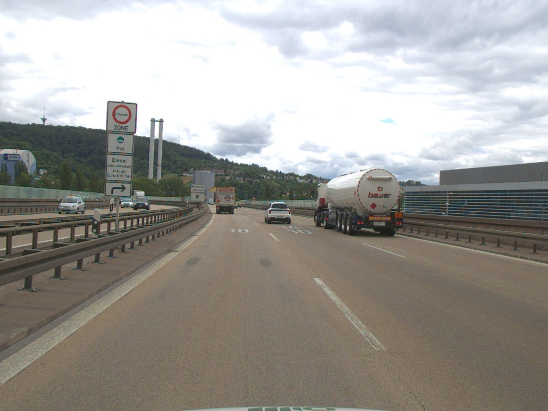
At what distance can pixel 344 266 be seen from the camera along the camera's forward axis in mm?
14373

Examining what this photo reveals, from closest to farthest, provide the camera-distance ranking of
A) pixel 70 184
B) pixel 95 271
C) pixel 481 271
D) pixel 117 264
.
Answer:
pixel 95 271
pixel 117 264
pixel 481 271
pixel 70 184

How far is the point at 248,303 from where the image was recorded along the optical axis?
8.85 metres

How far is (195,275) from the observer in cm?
1216

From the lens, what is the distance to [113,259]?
44.7 feet

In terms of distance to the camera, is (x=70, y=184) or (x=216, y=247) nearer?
(x=70, y=184)

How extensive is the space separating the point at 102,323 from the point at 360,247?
14869 millimetres

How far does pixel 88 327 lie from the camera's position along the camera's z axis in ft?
22.5

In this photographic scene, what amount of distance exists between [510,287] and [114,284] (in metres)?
7.77

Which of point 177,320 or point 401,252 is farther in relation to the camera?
point 401,252

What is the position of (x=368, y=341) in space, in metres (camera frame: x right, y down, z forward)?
(1.07, 1.49, 6.35)

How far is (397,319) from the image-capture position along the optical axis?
773 cm

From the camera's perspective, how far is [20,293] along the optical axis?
27.0ft

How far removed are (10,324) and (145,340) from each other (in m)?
1.69

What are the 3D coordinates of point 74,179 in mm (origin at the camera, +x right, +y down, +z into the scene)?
(-5602, -687, 15414)

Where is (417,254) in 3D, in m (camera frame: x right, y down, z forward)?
(4.79, 1.57, 18.61)

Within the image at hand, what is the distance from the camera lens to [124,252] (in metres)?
15.2

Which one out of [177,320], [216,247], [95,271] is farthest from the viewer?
[216,247]

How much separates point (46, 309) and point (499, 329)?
5.98 meters

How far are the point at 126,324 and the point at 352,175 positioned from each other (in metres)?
25.8

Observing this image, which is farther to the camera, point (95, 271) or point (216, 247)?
point (216, 247)

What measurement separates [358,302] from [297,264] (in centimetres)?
567

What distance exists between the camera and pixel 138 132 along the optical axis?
51.3ft
